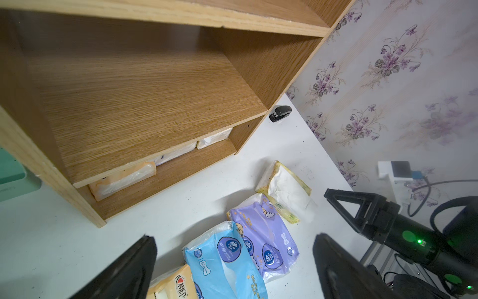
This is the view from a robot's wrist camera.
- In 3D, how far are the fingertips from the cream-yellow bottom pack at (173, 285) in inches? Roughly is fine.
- The fingertips are 9 inches from the cream-yellow bottom pack at (173, 285).
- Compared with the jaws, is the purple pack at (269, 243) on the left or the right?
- My answer: right.
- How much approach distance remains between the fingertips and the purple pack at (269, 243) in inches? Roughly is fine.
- It's 6 inches.
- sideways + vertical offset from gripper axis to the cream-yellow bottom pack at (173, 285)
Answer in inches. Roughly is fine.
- The in-plane displacement from the gripper axis to the cream-yellow bottom pack at (173, 285) amounts to 4 inches to the left and 7 inches down.
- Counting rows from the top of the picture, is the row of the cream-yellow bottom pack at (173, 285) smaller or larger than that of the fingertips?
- The row number is larger for the cream-yellow bottom pack at (173, 285).
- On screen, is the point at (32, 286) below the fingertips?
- Yes.
